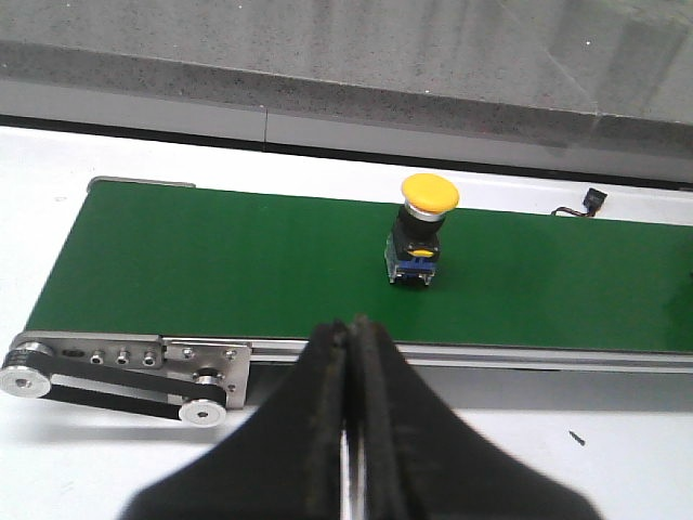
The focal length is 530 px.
In the real world, how wide is the yellow button seen at [431, 194]?
=> 1.4 in
Find the depth of the yellow button seen at [431, 194].
=> 13.2 in
